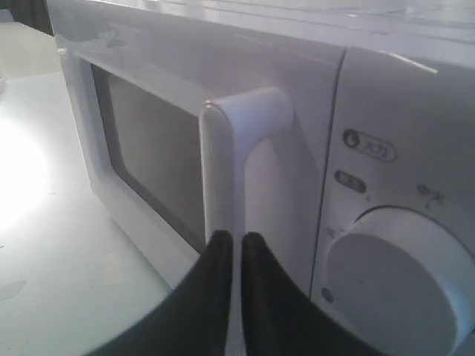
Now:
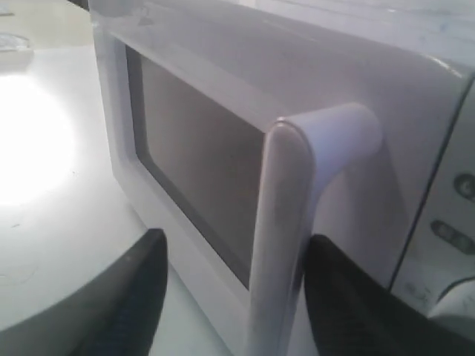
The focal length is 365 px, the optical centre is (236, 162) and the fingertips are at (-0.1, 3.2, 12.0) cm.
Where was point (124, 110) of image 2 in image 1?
[95, 127]
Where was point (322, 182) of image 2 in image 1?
[246, 148]
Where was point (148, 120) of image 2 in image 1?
[118, 133]
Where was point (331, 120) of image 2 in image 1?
[248, 96]
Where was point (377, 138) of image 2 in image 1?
[288, 111]
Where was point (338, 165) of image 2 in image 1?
[257, 132]
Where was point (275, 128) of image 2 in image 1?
[204, 110]
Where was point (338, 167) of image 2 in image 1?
[257, 134]
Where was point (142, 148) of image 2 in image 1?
[117, 160]
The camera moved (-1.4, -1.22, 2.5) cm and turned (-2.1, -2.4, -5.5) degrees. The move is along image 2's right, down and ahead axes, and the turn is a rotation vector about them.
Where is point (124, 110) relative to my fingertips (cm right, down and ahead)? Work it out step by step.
In image 1: (95, 127)
Lens distortion: small
Corrected for the turn = (95, 127) rotated by (2.1, 2.4, 5.5) degrees = (116, 102)
Shift in x = 116 - 124 = -8 px, too small to triangulate
Depth by eye: about 35.3 cm
Right of the camera = (x - centre x) * depth / focal length = (124 - 236) * 35.3 / 365 = -10.8 cm
Down from the camera = (y - centre y) * depth / focal length = (110 - 162) * 35.3 / 365 = -5.0 cm
From the fingertips = (right, down, depth) - fingertips = (-10.8, -5.0, 35.3) - (-0.1, 3.2, 12.0) = (-10.7, -8.2, 23.3) cm
Between the fingers? no
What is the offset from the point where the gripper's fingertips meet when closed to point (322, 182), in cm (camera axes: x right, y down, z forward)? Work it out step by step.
In image 1: (246, 148)
Lens distortion: small
Corrected for the turn = (246, 148) rotated by (2.1, 2.4, 5.5) degrees = (263, 136)
Shift in x = 263 - 322 = -59 px
Pixels from centre = 263 - 236 = 27 px
Depth = (focal length * move right - pixels from centre * move ahead) / shift = (365 * (-1.4) - 27 * 2.5) / (-59) = (-511 - 67.5) / (-59) = -578.5 / (-59) = 9.8 cm
Right of the camera = (x - centre x) * depth / focal length = (322 - 236) * 9.8 / 365 = 2.3 cm
Down from the camera = (y - centre y) * depth / focal length = (182 - 162) * 9.8 / 365 = 0.5 cm
From the fingertips = (right, down, depth) - fingertips = (2.3, 0.5, 9.8) - (-0.1, 3.2, 12.0) = (2.4, -2.7, -2.2) cm
Between the fingers? no
